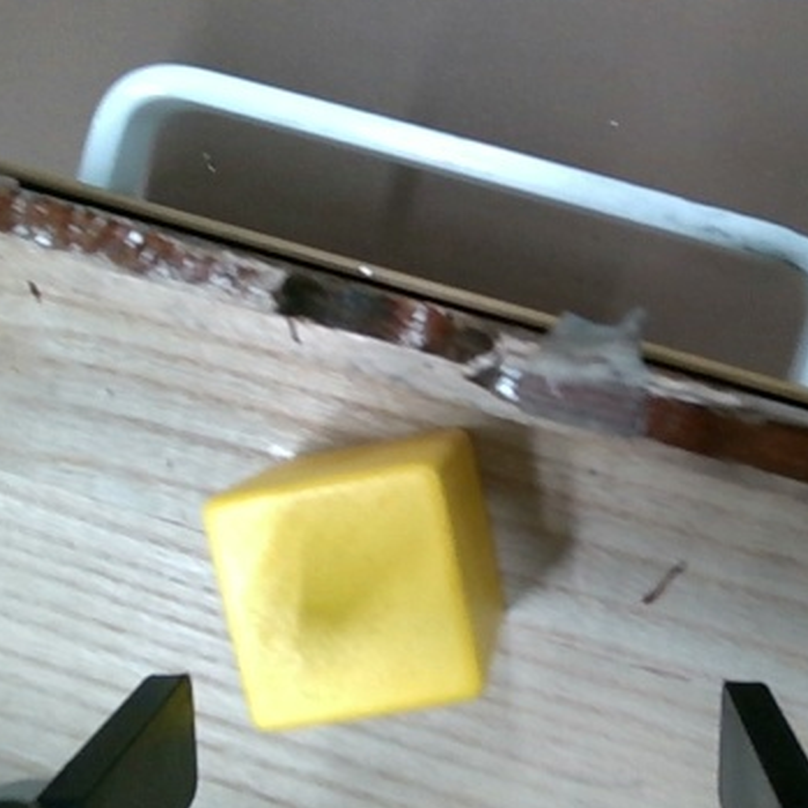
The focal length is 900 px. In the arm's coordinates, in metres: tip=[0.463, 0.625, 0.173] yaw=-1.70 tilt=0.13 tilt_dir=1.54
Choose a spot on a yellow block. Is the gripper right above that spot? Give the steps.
Yellow block: at (362, 591)
Where the gripper would land: (478, 667)
Offset right in the picture: about -0.023 m
Offset up in the picture: about 0.015 m
Picture right, in the arm's axes = (cos(yaw), sin(yaw)) = (cos(-1.70), sin(-1.70)) = (-0.129, -0.992)
Picture up, in the arm's axes = (-sin(yaw), cos(yaw)) = (0.992, -0.129)
Move = offset right * picture right + offset up * picture up = -0.023 * (-0.129, -0.992) + 0.015 * (0.992, -0.129) = (0.018, 0.021) m
Target = tip + move = (0.463, 0.625) + (0.018, 0.021) = (0.481, 0.646) m
Length of the move = sqrt(0.018^2 + 0.021^2) = 0.028 m
Lined up (within 0.02 m)? 0.028 >= 0.02, so no
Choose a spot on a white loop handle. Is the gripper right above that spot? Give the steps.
White loop handle: at (151, 93)
Where the gripper would land: (478, 667)
Offset right in the picture: about -0.073 m
Offset up in the picture: about 0.116 m
Picture right, in the arm's axes = (cos(yaw), sin(yaw)) = (cos(-1.70), sin(-1.70)) = (-0.129, -0.992)
Picture up, in the arm's axes = (-sin(yaw), cos(yaw)) = (0.992, -0.129)
Move = offset right * picture right + offset up * picture up = -0.073 * (-0.129, -0.992) + 0.116 * (0.992, -0.129) = (0.124, 0.057) m
Target = tip + move = (0.463, 0.625) + (0.124, 0.057) = (0.587, 0.682) m
Length of the move = sqrt(0.124^2 + 0.057^2) = 0.136 m
Lined up (within 0.02 m)? 0.136 >= 0.02, so no
